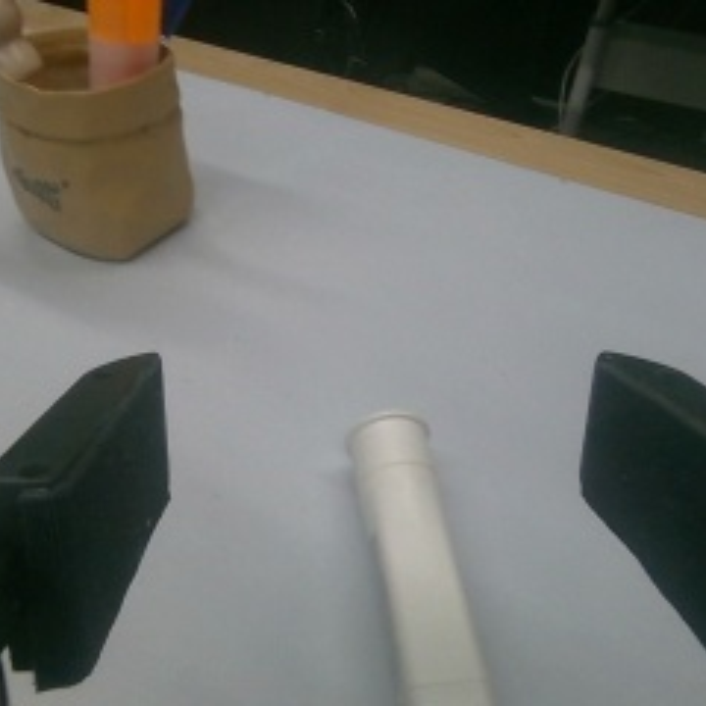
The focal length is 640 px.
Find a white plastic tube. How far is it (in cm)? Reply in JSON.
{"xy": [430, 625], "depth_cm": 14.9}
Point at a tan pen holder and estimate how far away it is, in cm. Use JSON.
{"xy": [95, 151], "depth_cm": 25.0}
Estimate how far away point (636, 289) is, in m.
0.280
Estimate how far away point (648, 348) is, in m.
0.251
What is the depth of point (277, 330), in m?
0.256
